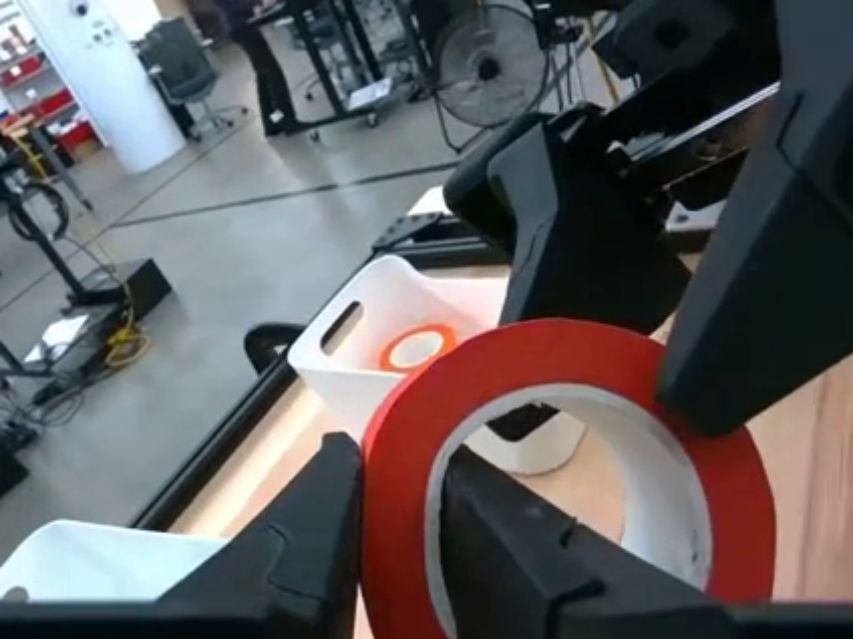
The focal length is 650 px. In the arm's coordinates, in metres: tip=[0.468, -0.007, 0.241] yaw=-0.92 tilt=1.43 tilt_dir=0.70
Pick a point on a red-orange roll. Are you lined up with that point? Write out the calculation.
Red-orange roll: pixel (397, 513)
Going straight down, the gripper lands at: (397, 467)
Offset right in the image ≈ 0.000 m
Offset up in the image ≈ -0.015 m
Image right, in the arm's axes = (cos(yaw), sin(yaw)) = (cos(-0.92), sin(-0.92)) = (0.606, -0.796)
Image up, in the arm's axes = (-sin(yaw), cos(yaw)) = (0.796, 0.606)
Move = offset right × image right + offset up × image up = 0.000 × (0.606, -0.796) + (-0.015) × (0.796, 0.606) = (-0.012, -0.009) m
New position = tip + move = (0.468, -0.007) + (-0.012, -0.009) = (0.456, -0.016) m
Length of the move = √((-0.012)² + (-0.009)²) = 0.015 m
Lined up (within 0.02 m)? 0.015 < 0.02, so yes
